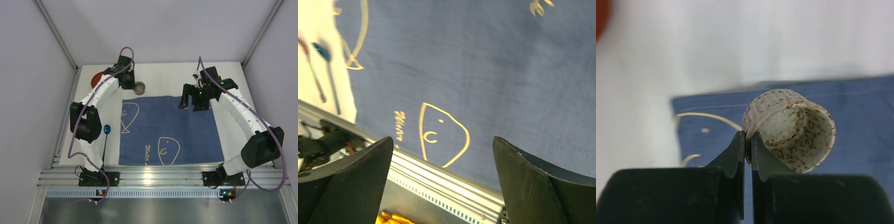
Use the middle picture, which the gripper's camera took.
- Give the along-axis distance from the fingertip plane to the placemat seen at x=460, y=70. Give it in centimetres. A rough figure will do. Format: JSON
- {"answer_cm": 17}
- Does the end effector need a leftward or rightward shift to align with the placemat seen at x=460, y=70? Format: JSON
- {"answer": "right"}
